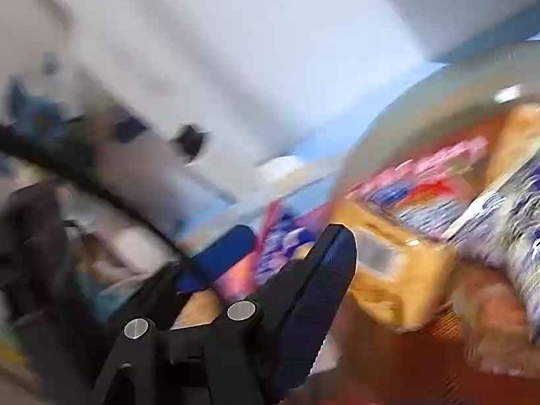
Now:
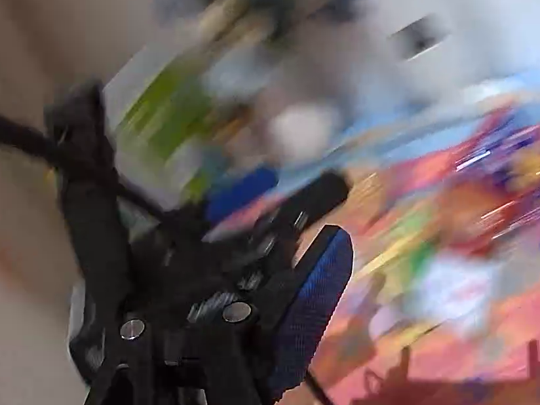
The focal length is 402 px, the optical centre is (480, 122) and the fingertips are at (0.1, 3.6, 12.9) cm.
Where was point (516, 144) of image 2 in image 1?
[295, 241]
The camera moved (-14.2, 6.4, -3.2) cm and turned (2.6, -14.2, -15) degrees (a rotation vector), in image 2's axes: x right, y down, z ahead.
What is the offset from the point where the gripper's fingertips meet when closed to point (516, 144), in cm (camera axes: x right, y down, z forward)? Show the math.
Same point in image 1: (295, 241)
Lens distortion: too large to triangulate
Depth by eye ≈ 37.0 cm
Right of the camera = (x - centre x) × depth / focal length = (516 - 480) × 37.0 / 402 = 3.3 cm
Down from the camera = (y - centre y) × depth / focal length = (144 - 122) × 37.0 / 402 = 2.0 cm
From the fingertips = (right, down, depth) - fingertips = (3.3, 2.0, 37.0) - (0.1, 3.6, 12.9) = (3.2, -1.6, 24.1) cm
Would the fingertips close on that exact spot? no
